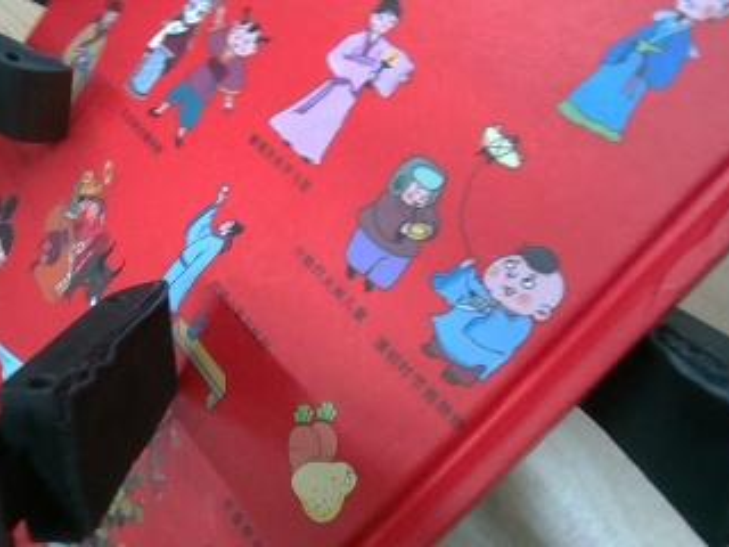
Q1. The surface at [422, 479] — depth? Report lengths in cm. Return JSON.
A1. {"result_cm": 7.7}

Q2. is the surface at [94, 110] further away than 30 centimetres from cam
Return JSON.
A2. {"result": false}

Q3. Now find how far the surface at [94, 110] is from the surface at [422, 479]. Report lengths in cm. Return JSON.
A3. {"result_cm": 12.0}

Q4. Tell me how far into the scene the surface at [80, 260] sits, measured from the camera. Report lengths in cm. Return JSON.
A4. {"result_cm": 11.4}

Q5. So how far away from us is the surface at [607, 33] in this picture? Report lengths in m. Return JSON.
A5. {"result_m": 0.075}

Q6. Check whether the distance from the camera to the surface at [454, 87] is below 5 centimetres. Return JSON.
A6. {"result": false}

